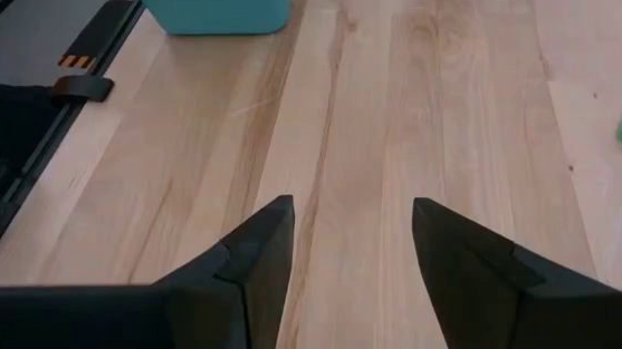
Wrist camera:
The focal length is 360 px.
<question>Give me the fingertip distance to the teal basket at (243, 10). Roughly is fine.</question>
<answer>287 millimeters.</answer>
